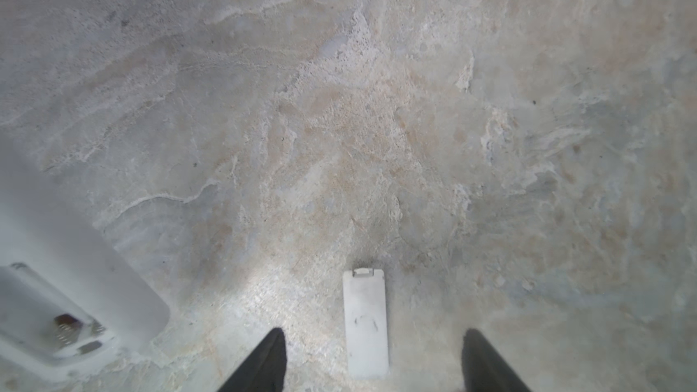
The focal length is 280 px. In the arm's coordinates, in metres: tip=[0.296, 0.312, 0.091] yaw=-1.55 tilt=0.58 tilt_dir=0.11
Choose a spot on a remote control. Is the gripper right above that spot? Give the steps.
Remote control: at (64, 311)
Where the gripper would land: (377, 291)
Gap right in the image: about -0.118 m
Gap up in the image: about 0.007 m, after correcting for the viewing angle (in raw pixels, the point is below the landing spot)
Image right, in the arm's axes = (cos(yaw), sin(yaw)) = (cos(-1.55), sin(-1.55)) = (0.021, -1.000)
Image up, in the arm's axes = (-sin(yaw), cos(yaw)) = (1.000, 0.021)
Move = gap right * image right + gap up * image up = -0.118 * (0.021, -1.000) + 0.007 * (1.000, 0.021) = (0.005, 0.118) m
Target = tip + move = (0.296, 0.312) + (0.005, 0.118) = (0.301, 0.430) m
Distance to move = sqrt(0.005^2 + 0.118^2) = 0.118 m
Lined up (within 0.02 m)? 0.118 >= 0.02, so no
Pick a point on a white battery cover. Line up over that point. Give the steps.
White battery cover: at (366, 324)
Where the gripper would land: (377, 291)
Gap right in the image: about -0.007 m
Gap up in the image: about -0.018 m
Image right, in the arm's axes = (cos(yaw), sin(yaw)) = (cos(-1.55), sin(-1.55)) = (0.021, -1.000)
Image up, in the arm's axes = (-sin(yaw), cos(yaw)) = (1.000, 0.021)
Move = gap right * image right + gap up * image up = -0.007 * (0.021, -1.000) + (-0.018) * (1.000, 0.021) = (-0.018, 0.007) m
Target = tip + move = (0.296, 0.312) + (-0.018, 0.007) = (0.278, 0.319) m
Distance to move = sqrt((-0.018)^2 + 0.007^2) = 0.019 m
Lined up to begin with (within 0.02 m)? 0.019 < 0.02, so yes
